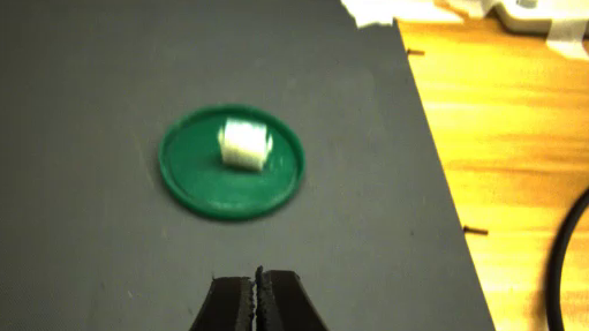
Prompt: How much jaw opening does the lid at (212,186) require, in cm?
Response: 8.5

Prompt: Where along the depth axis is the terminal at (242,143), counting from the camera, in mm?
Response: 398

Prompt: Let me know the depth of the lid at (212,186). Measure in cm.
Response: 40.0

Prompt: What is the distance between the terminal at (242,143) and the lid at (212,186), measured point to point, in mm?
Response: 30

